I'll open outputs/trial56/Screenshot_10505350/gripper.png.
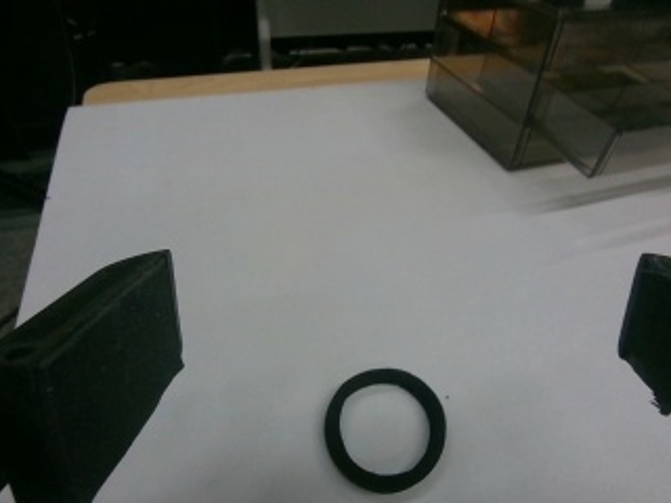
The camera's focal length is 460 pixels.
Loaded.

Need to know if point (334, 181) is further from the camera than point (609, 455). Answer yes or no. yes
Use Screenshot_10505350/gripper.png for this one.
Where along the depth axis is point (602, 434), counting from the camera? 7.1 inches
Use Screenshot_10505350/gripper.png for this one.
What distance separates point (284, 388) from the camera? 7.7 inches
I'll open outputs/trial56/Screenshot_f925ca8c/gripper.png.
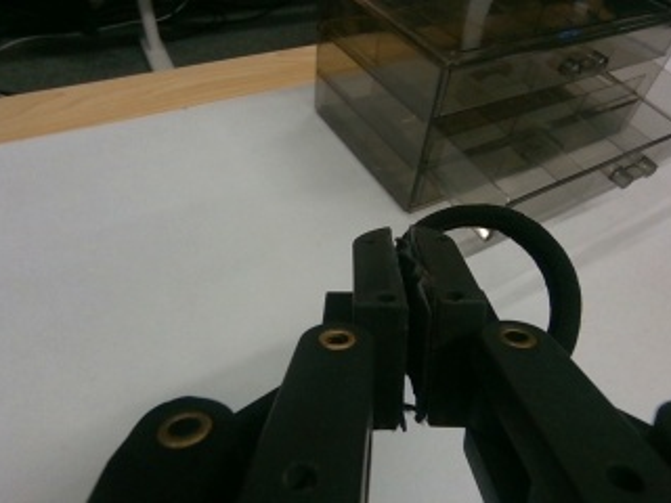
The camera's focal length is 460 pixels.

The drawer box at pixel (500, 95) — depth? 10.5 inches
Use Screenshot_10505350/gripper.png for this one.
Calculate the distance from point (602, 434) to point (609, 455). 0.3 inches
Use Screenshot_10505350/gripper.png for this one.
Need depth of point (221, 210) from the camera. 11.3 inches
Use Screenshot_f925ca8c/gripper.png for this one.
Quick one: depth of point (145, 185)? 12.1 inches
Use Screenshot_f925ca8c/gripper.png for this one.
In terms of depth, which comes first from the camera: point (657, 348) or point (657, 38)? point (657, 348)
